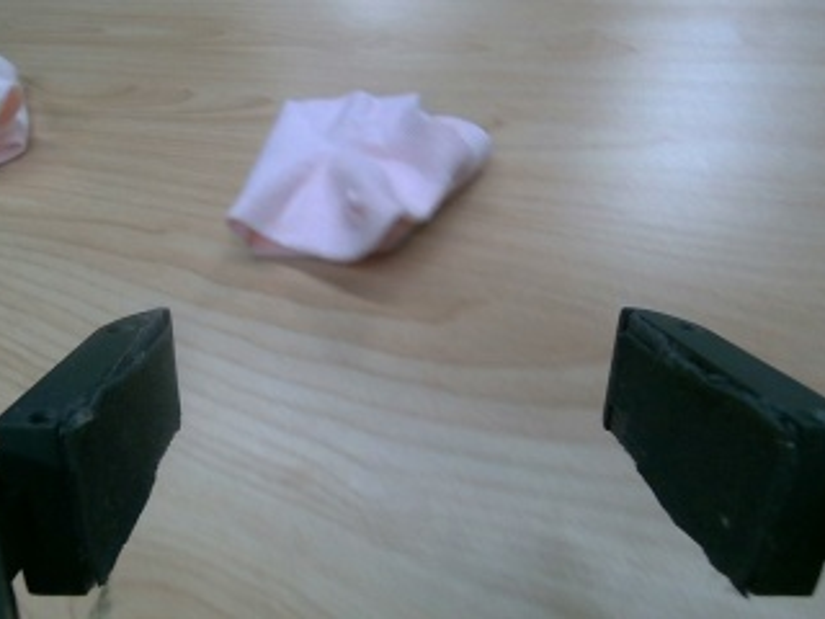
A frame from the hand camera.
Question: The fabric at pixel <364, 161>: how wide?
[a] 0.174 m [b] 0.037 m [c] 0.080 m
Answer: [c] 0.080 m

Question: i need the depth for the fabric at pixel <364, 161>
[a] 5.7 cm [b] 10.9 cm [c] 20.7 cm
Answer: [c] 20.7 cm

